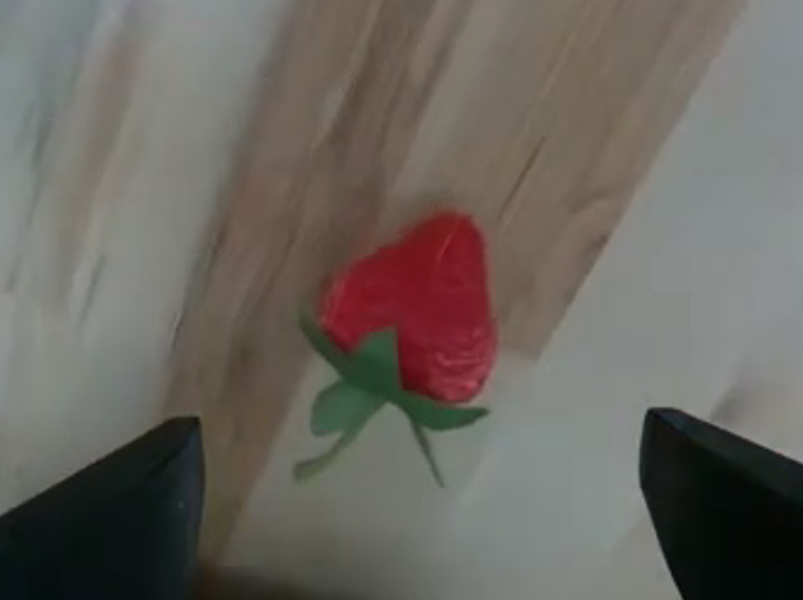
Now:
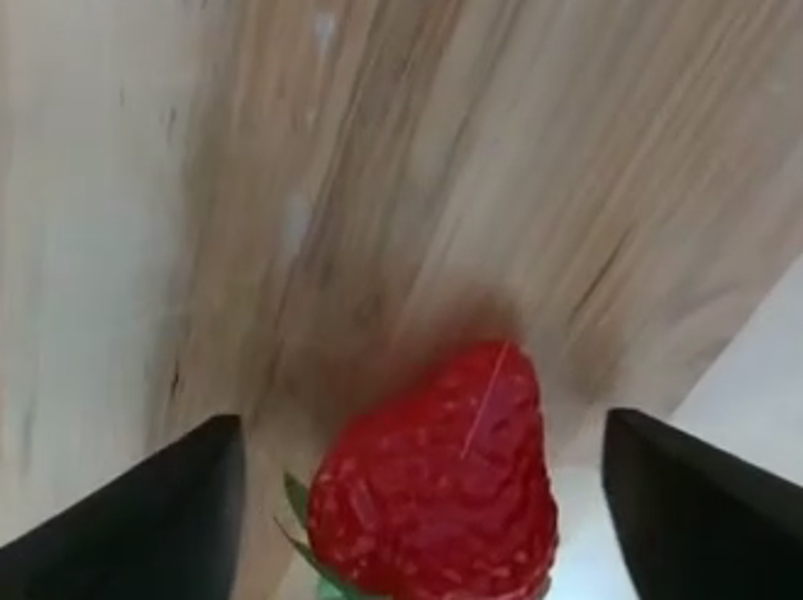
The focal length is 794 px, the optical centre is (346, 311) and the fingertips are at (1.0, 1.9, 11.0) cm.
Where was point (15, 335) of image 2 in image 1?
[113, 184]
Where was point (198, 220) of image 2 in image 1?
[264, 103]
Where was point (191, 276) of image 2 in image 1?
[252, 148]
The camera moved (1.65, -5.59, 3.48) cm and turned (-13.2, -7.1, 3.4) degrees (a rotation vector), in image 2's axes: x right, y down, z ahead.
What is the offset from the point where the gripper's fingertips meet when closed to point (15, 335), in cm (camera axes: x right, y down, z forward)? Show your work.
Same point in image 1: (113, 184)
Lens distortion: small
Corrected for the turn = (113, 184) rotated by (13.2, 7.1, -3.4) degrees = (193, 5)
Disparity in y = 5 − 335 = -330 px
Pixels from centre = 5 − 311 = -306 px
Depth = (focal length × move down − pixels from centre × move ahead) ÷ disparity = (794 × (-5.59) − (-306) × 3.48) ÷ (-330) = (-4438.46 − (-1064.88)) ÷ (-330) = -3373.58 ÷ (-330) = 10.2 cm
Right of the camera = (x − centre x) × depth ÷ focal length = (15 − 346) × 10.2 ÷ 794 = -4.3 cm
Down from the camera = (y − centre y) × depth ÷ focal length = (335 − 311) × 10.2 ÷ 794 = 0.3 cm
From the fingertips = (right, down, depth) − fingertips = (-4.3, 0.3, 10.2) − (1.0, 1.9, 11.0) = (-5.3, -1.6, -0.8) cm
Would the fingertips close on that exact spot? no
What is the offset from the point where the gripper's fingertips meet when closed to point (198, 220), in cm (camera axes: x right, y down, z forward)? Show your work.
Same point in image 1: (264, 103)
Lens distortion: small
Corrected for the turn = (264, 103) rotated by (13.2, 7.1, -3.4) degrees = (341, -104)
Disparity in y = -104 − 220 = -324 px
Pixels from centre = -104 − 311 = -415 px
Depth = (focal length × move down − pixels from centre × move ahead) ÷ disparity = (794 × (-5.59) − (-415) × 3.48) ÷ (-324) = (-4438.46 − (-1444.2)) ÷ (-324) = -2994.26 ÷ (-324) = 9.2 cm
Right of the camera = (x − centre x) × depth ÷ focal length = (198 − 346) × 9.2 ÷ 794 = -1.7 cm
Down from the camera = (y − centre y) × depth ÷ focal length = (220 − 311) × 9.2 ÷ 794 = -1.1 cm
From the fingertips = (right, down, depth) − fingertips = (-1.7, -1.1, 9.2) − (1.0, 1.9, 11.0) = (-2.7, -3.0, -1.8) cm
Would the fingertips close on that exact spot? no
